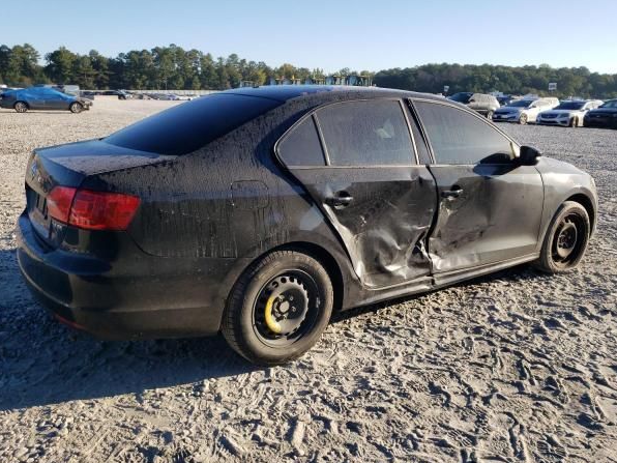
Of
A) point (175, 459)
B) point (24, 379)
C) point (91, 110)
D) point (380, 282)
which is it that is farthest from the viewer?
point (91, 110)

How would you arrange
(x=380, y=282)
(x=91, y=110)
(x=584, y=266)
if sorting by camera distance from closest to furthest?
(x=380, y=282), (x=584, y=266), (x=91, y=110)

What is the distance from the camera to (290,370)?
3161 mm

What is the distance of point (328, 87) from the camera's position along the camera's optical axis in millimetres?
3704

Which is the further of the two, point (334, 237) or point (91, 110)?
point (91, 110)

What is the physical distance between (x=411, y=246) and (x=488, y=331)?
0.80 m

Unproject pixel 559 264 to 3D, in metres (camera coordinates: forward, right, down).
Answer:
(4.87, 2.29, 0.30)

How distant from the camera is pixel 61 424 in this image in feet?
8.48

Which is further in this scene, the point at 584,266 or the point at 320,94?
the point at 584,266

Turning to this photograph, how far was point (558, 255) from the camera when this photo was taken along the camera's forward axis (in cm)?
484

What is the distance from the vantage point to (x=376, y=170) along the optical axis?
3431mm

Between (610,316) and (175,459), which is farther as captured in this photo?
(610,316)

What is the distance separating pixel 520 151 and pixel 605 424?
7.47 ft

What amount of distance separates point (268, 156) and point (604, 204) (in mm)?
6758

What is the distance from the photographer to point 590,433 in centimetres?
260

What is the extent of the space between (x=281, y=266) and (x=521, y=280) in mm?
2643

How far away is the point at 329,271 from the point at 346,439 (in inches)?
42.2

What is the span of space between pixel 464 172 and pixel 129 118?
2404 centimetres

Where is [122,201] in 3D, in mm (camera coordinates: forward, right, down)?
(2606, -908, -147)

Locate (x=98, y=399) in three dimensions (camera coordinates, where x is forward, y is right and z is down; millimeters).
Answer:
(2806, -1098, 878)

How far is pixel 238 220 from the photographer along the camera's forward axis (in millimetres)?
2851

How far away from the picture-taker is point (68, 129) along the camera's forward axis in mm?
17506

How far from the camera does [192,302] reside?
2.82 metres
